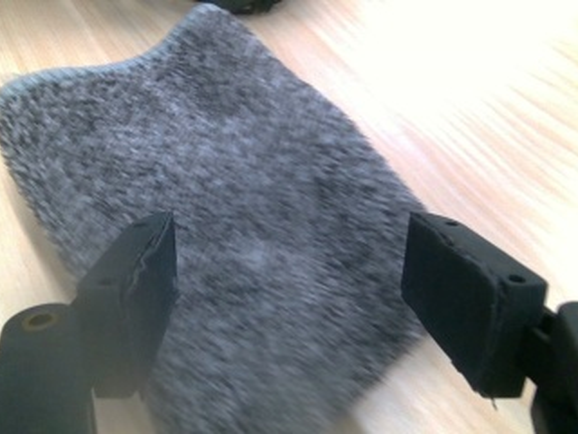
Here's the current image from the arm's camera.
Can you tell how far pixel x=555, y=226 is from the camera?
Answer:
Looks like 0.167 m.
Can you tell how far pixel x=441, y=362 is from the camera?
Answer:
Looks like 0.127 m.
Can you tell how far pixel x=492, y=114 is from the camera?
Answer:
Looks like 0.196 m.
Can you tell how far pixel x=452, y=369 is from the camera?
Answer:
Looks like 0.132 m.
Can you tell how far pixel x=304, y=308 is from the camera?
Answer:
Looks like 0.114 m.
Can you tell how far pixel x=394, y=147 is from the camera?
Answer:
Looks like 0.178 m.
